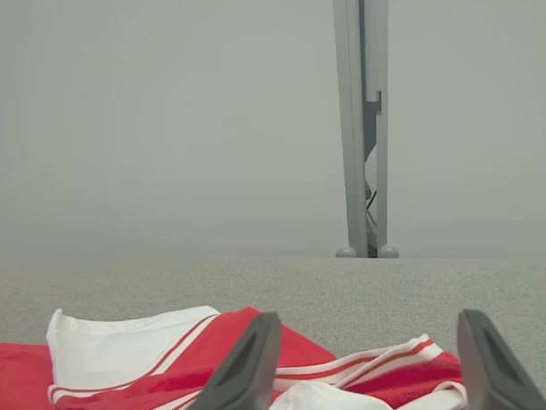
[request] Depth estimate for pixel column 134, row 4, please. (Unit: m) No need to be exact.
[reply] 0.73 m
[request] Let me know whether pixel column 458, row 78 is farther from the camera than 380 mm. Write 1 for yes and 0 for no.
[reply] 1
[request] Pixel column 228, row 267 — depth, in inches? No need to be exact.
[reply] 19 in
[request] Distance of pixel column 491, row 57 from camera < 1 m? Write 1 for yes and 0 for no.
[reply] 1
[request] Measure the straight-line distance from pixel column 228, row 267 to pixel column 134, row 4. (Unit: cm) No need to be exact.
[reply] 44 cm
